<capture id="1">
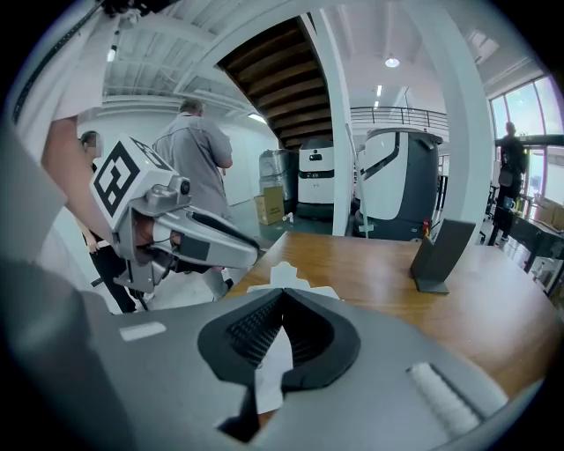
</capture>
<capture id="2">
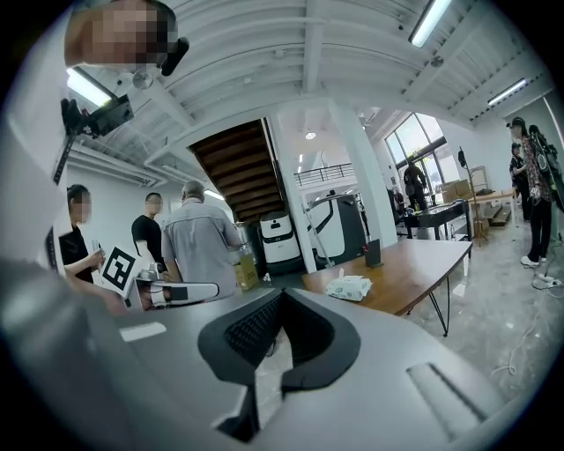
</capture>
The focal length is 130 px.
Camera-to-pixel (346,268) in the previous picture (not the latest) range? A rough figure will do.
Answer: Maybe 307 millimetres.
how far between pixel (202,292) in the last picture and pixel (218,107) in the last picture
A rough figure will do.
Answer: Around 2160 millimetres.
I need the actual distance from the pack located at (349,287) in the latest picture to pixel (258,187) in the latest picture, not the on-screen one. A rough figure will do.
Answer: My estimate is 2751 millimetres.
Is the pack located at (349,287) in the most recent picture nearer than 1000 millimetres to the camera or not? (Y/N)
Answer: Y
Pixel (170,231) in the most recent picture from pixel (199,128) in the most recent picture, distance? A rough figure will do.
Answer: It comes to 1525 millimetres.
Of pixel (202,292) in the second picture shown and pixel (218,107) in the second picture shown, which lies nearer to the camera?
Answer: That would be pixel (202,292) in the second picture shown.
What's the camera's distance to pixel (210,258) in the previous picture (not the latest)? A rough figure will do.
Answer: It's 125 millimetres away.
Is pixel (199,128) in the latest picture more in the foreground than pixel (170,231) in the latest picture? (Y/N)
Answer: N
